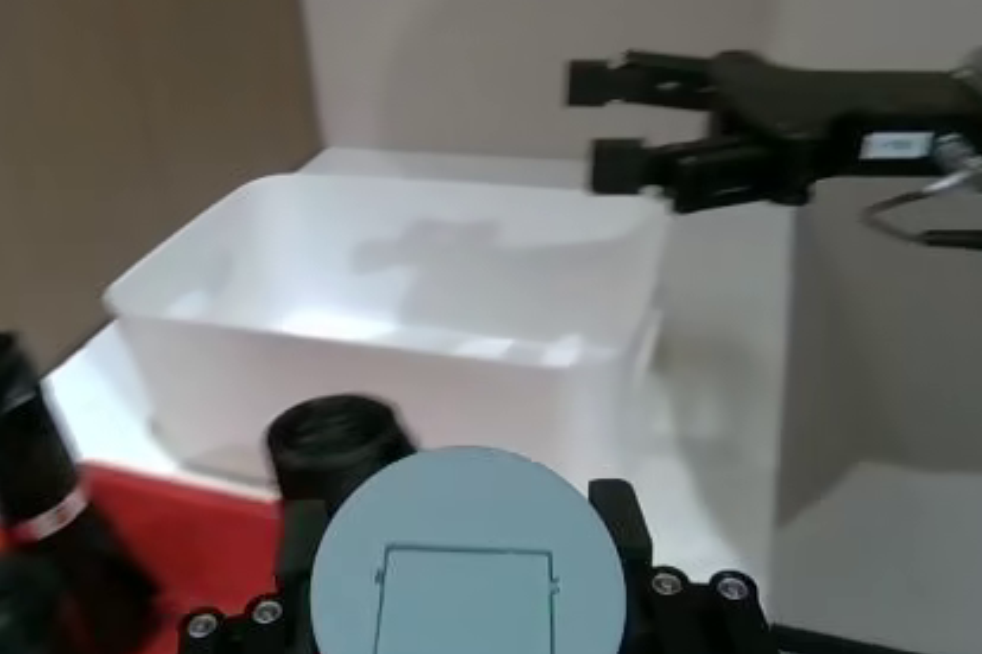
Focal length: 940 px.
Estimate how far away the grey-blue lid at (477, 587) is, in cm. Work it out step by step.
True size ≈ 5.2 cm
Opposite edges: (309, 600), (623, 577)
Size in pixels = sqrt((623 - 309)^2 + (600 - 577)^2) = 315 px
Distance = focal length * true size / size in pixels = 940 * 5.2 / 315 = 15.5 cm
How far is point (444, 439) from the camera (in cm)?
47.3
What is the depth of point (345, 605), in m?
0.153
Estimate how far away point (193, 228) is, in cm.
59.2
